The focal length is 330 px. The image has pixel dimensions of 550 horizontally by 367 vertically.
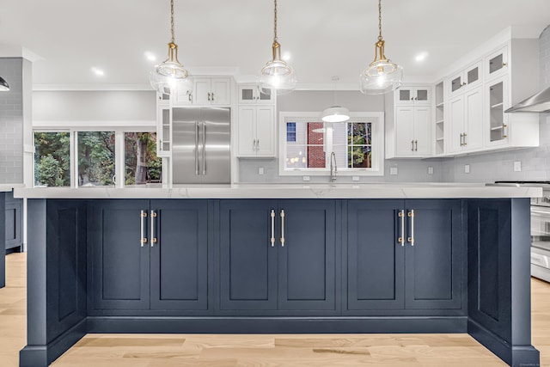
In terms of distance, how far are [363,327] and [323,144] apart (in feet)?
13.2

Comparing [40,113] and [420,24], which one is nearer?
[420,24]

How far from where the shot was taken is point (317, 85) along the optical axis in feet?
18.1

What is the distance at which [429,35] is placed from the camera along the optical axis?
376 cm

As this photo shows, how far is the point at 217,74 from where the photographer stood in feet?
16.0

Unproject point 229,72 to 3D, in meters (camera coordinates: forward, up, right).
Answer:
(4.84, 1.63, -0.68)

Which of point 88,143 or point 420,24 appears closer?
point 420,24

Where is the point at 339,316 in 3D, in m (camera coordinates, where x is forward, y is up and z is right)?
(2.03, -0.82, 0.39)

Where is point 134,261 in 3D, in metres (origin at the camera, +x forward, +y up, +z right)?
(2.01, -0.48, -0.86)

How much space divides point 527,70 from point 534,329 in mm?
2789

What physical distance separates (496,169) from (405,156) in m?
1.30

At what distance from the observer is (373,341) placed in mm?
1978

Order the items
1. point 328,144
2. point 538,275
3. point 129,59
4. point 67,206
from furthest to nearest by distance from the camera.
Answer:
point 328,144
point 129,59
point 538,275
point 67,206

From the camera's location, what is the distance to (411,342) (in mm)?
1967

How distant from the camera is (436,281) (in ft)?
6.60

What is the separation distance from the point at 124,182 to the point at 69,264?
4590 millimetres

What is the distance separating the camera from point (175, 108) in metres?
4.91

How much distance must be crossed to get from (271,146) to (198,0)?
8.26ft

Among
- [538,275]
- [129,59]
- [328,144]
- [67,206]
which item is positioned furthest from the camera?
[328,144]

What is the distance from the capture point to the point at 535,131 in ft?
11.7

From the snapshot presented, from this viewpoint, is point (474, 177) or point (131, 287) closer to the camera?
point (131, 287)

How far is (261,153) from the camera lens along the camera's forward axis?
520 cm

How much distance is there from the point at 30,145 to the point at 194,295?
3.95 meters
